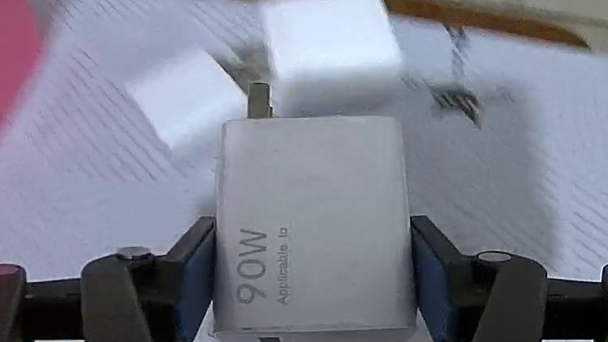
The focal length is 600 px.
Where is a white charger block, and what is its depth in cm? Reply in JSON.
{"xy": [333, 47], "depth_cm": 26.6}
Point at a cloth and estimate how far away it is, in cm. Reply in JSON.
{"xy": [563, 156], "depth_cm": 25.5}
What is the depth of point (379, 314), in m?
0.12
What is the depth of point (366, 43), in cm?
26.7
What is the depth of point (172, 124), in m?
0.26
